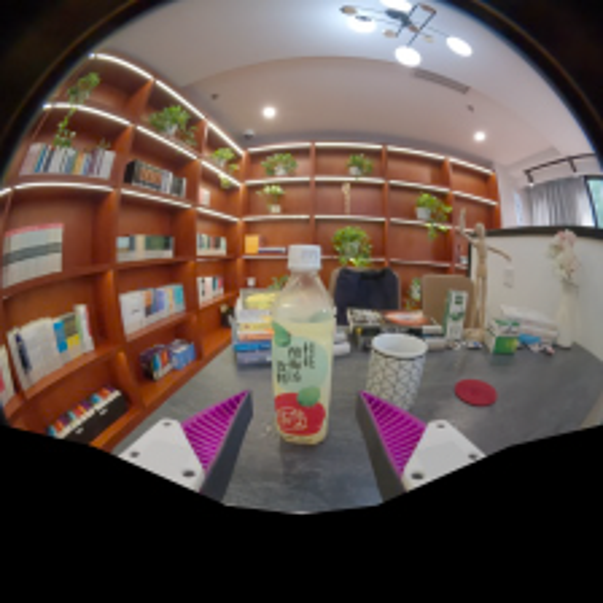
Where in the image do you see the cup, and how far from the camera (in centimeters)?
[397, 367], 26.3 centimeters

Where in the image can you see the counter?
(512, 405)

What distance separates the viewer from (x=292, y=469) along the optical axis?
19.2cm

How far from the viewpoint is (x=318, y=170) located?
7.841ft

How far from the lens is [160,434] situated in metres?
0.074

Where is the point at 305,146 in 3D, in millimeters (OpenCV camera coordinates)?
(29, -1722, 2233)

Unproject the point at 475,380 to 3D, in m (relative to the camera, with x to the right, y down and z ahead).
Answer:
(0.312, 0.146, 0.320)

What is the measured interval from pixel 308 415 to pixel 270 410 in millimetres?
97

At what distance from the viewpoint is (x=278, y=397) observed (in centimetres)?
21.9

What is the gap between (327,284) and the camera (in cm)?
262.6

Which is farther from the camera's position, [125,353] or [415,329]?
[125,353]

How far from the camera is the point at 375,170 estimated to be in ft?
7.514

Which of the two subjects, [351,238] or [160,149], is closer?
[160,149]

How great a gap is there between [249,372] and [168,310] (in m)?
1.518

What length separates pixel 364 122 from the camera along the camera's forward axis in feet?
6.139

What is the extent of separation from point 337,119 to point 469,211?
1.878 m

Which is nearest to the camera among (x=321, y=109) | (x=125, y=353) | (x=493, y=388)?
(x=493, y=388)

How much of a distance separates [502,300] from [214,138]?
2832 mm

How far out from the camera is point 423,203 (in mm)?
2064
